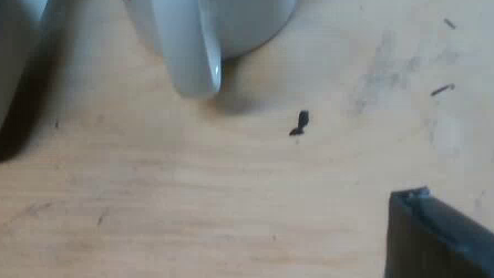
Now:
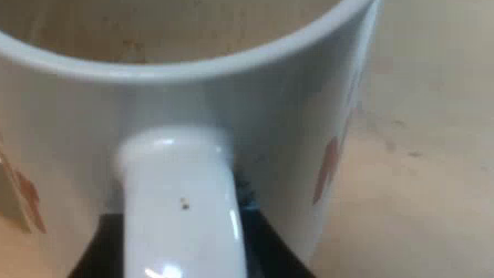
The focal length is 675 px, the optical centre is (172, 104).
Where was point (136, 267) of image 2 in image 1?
moved
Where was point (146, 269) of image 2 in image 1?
moved
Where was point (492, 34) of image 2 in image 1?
out of view
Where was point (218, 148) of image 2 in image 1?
moved
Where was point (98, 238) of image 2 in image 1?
on the gripper
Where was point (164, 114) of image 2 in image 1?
moved
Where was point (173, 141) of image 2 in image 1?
moved
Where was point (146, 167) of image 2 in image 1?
moved
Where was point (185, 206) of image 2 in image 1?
moved
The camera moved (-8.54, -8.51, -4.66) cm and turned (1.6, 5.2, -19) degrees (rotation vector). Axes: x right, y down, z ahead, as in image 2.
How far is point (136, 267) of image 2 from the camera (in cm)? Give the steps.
Match in image 1: it moved, so can't triangulate
Depth ≈ 8.9 cm
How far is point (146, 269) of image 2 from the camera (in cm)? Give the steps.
Match in image 1: it moved, so can't triangulate
Depth ≈ 8.8 cm
